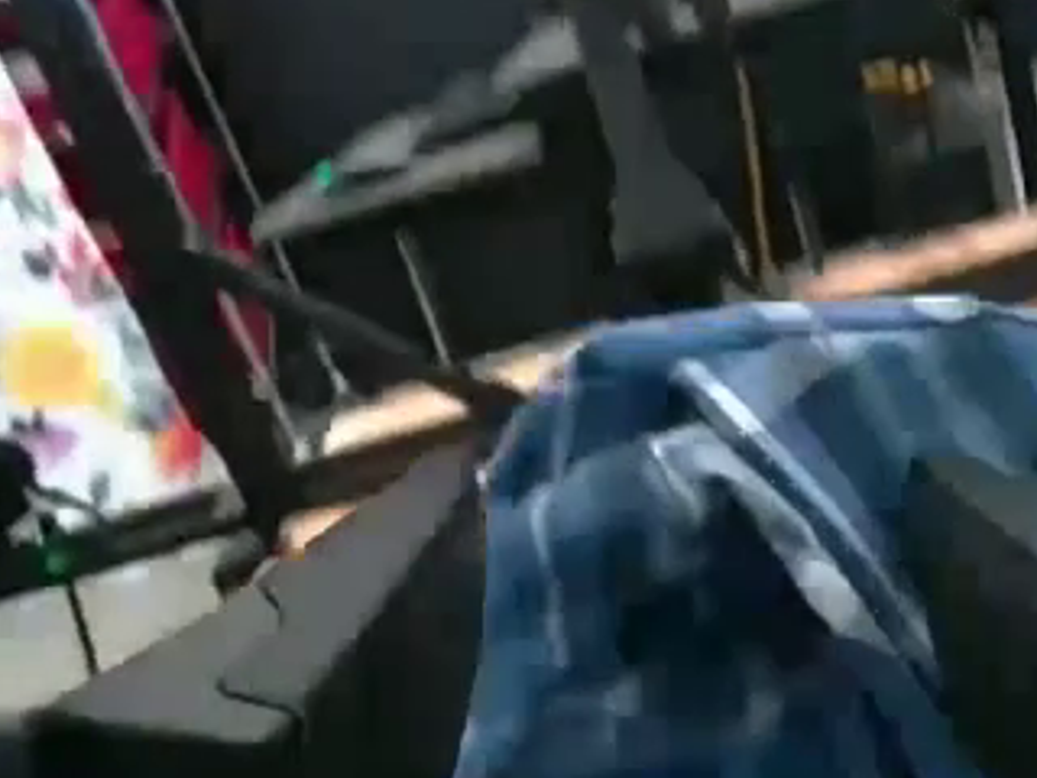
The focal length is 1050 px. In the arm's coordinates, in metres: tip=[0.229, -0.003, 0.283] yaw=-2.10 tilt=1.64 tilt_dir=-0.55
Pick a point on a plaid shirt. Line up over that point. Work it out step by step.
Plaid shirt: pixel (756, 682)
Going straight down, the gripper lands at: (713, 515)
Offset right in the picture ≈ 0.000 m
Offset up in the picture ≈ -0.007 m
Picture right, in the arm's axes = (cos(yaw), sin(yaw)) = (cos(-2.10), sin(-2.10)) = (-0.505, -0.863)
Picture up, in the arm's axes = (-sin(yaw), cos(yaw)) = (0.863, -0.505)
Move = offset right × picture right + offset up × picture up = 0.000 × (-0.505, -0.863) + (-0.007) × (0.863, -0.505) = (-0.006, 0.004) m
Goal = tip + move = (0.229, -0.003) + (-0.006, 0.004) = (0.223, 0.001) m
Distance to move = √((-0.006)² + 0.004²) = 0.007 m
Lined up before the move (within 0.02 m)? 0.007 < 0.02, so yes
